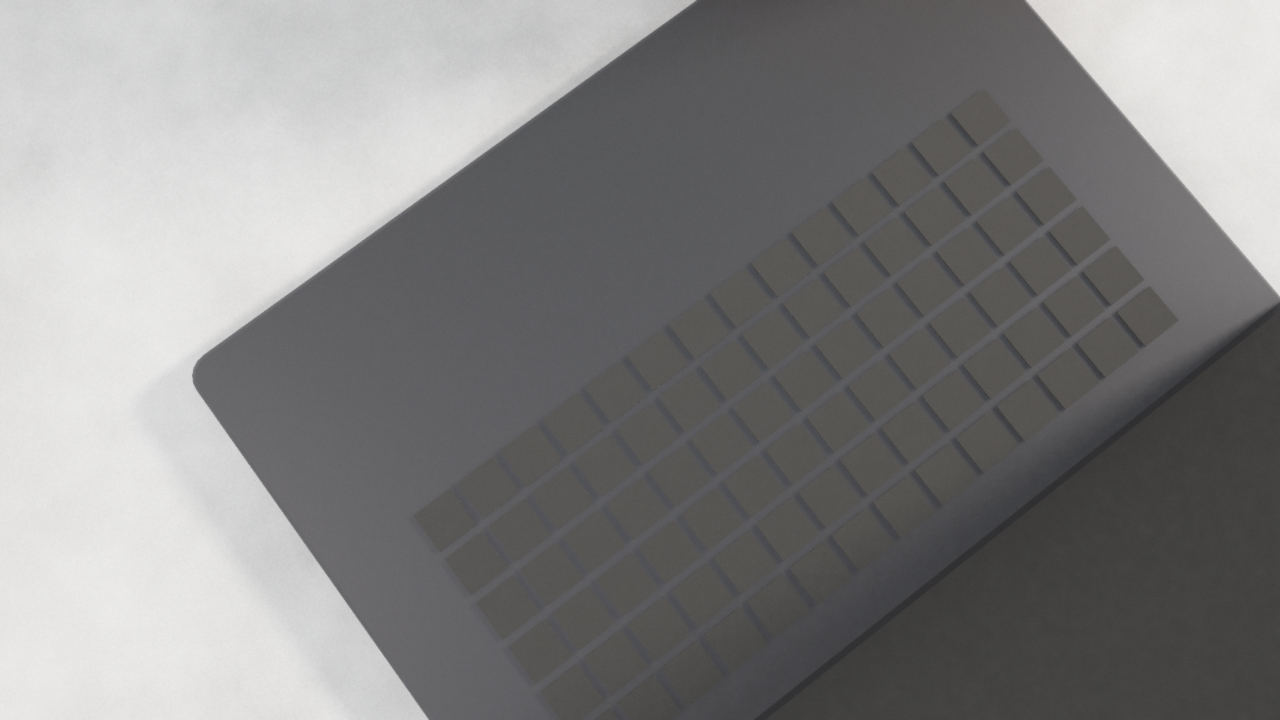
The spot at pixel (x=625, y=481) and the laptop at (x=794, y=395) sit about 6.8 cm from each other.
Comparing how far the spot at pixel (x=1043, y=685) and the spot at pixel (x=255, y=379) are from the camera, the farther is the spot at pixel (x=255, y=379).
The depth of the laptop at (x=794, y=395) is 40.0 cm.
The Euclidean distance from the spot at pixel (x=1262, y=281) to the spot at pixel (x=622, y=656) measures 27.0 cm.
From the spot at pixel (x=1077, y=500) to the spot at pixel (x=841, y=607) it is 8.7 cm.
In this image, the depth of the spot at pixel (x=622, y=656) is roughly 38.7 cm.
The distance from the spot at pixel (x=255, y=379) to the spot at pixel (x=1043, y=685) is 28.1 cm.
